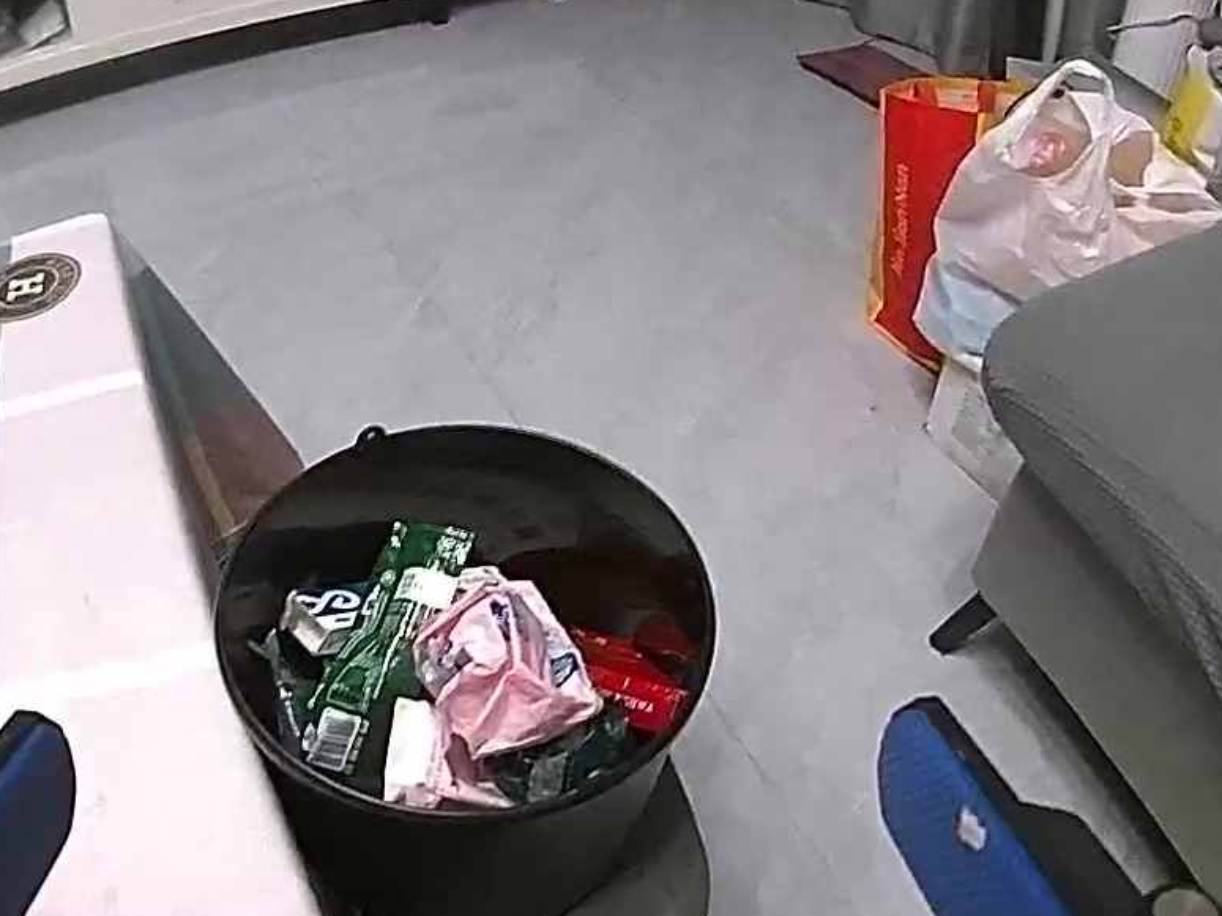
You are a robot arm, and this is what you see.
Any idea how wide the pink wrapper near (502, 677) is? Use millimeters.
~63 mm.

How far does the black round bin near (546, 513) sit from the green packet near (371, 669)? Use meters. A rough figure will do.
~0.14 m.

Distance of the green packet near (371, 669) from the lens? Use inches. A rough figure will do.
~17 in.

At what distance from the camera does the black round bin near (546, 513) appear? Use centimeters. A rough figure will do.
~52 cm.

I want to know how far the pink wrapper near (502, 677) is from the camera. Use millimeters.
~372 mm.

